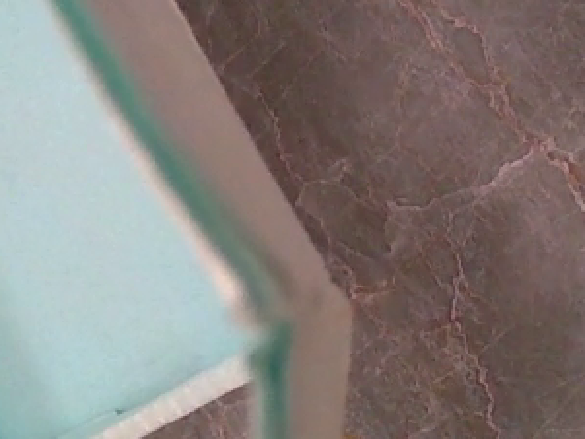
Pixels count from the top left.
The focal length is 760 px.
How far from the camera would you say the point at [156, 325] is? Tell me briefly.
Estimated at 203 mm.

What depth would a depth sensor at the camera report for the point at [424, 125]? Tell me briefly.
198 mm, roughly.

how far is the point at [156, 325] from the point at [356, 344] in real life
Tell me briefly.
Around 53 mm.

